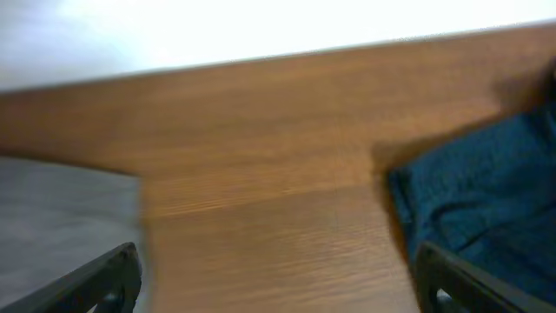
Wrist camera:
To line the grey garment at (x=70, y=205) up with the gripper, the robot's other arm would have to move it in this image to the right.
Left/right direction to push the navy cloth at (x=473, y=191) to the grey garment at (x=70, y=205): left.
